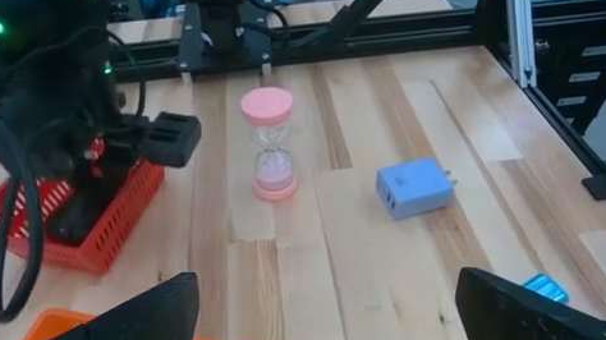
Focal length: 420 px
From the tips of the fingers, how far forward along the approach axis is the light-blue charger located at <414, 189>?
0.26m
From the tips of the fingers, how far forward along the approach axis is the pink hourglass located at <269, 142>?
0.27m
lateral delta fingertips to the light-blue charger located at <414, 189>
right 0.10m
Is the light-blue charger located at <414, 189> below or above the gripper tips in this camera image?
above
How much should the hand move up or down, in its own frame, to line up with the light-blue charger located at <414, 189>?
down 0.05m
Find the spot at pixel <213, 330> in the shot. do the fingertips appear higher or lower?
higher
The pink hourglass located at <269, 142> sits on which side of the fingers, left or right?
left
